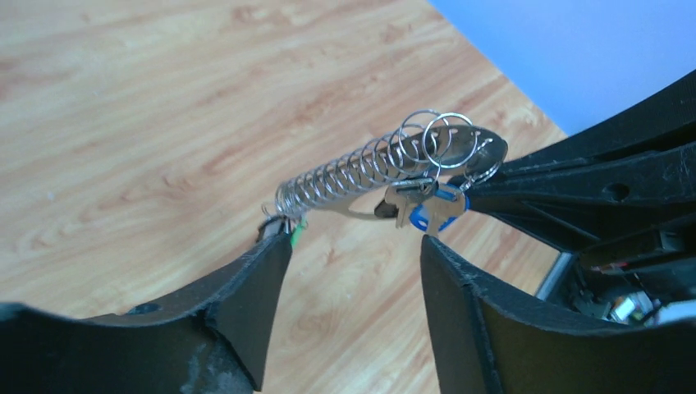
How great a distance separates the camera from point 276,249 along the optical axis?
134mm

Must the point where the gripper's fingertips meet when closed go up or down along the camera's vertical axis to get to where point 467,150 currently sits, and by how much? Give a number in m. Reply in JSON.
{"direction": "up", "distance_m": 0.038}

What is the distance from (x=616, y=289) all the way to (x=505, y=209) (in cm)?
35.9

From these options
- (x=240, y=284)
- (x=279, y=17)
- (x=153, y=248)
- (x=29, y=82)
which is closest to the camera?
(x=240, y=284)

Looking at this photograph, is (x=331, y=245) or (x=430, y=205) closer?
(x=430, y=205)

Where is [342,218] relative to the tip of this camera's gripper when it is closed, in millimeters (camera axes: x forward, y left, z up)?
(260, 12, -4)

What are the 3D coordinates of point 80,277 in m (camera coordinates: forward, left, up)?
(0.299, 0.233, -0.065)

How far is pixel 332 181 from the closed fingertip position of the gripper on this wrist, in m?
0.041

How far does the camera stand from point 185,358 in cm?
6.4

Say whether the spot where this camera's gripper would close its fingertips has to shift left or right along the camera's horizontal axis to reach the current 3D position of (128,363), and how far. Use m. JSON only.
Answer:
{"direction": "left", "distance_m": 0.032}

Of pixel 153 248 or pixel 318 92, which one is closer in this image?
pixel 153 248

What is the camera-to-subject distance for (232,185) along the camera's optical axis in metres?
0.383

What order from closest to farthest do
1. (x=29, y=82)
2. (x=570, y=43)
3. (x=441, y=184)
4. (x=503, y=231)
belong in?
(x=441, y=184) → (x=29, y=82) → (x=503, y=231) → (x=570, y=43)

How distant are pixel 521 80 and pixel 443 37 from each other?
185mm

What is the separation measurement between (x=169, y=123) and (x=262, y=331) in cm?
35.0

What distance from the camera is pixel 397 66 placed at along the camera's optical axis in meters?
0.570

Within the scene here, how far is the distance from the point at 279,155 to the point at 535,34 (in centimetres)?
55.1

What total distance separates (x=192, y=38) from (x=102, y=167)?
0.698 feet

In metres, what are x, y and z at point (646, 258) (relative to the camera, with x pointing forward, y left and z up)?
(0.169, -0.141, -0.028)

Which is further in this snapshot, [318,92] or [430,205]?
[318,92]

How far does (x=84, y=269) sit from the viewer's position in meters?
0.303

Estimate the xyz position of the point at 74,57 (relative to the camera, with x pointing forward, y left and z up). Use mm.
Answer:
(389, 311, 158)

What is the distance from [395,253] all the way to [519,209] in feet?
0.755

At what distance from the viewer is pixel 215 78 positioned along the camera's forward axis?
0.439 metres

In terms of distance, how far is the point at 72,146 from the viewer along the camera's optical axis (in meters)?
0.346

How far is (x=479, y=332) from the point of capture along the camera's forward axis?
81 mm

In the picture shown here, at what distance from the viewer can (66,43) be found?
15.50 inches
